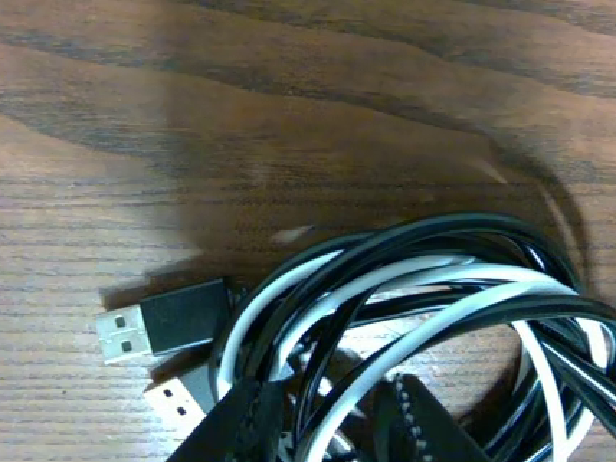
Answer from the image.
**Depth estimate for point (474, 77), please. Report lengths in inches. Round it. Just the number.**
4

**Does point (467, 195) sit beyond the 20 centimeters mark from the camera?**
No

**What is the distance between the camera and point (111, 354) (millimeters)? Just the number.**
122

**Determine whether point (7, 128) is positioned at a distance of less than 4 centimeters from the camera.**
No

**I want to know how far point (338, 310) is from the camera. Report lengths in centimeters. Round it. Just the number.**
10

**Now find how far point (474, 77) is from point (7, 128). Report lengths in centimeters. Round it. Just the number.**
10

